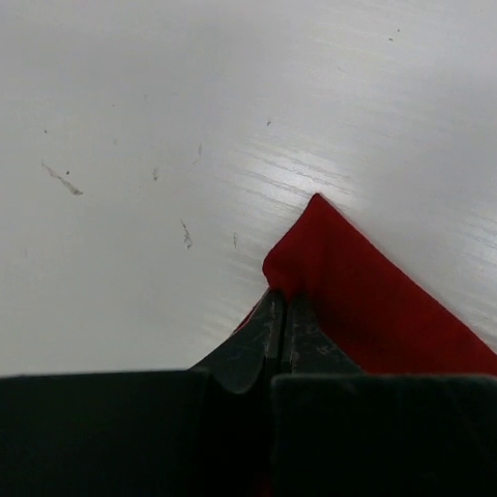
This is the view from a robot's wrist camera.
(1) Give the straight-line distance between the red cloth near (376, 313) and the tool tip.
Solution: 3.2 centimeters
